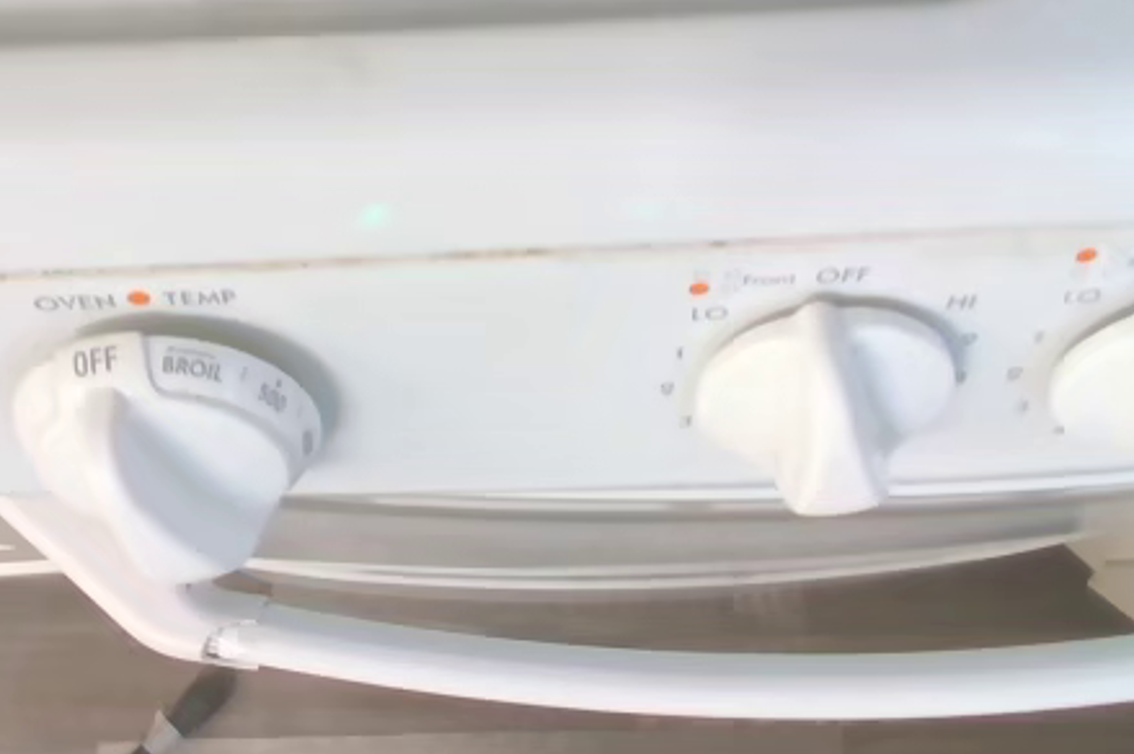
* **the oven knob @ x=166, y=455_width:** 5.3 centimeters
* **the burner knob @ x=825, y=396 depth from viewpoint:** 28.6 centimeters
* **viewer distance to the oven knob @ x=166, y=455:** 29.5 centimeters
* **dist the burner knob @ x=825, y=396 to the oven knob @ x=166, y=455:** 12.4 centimeters
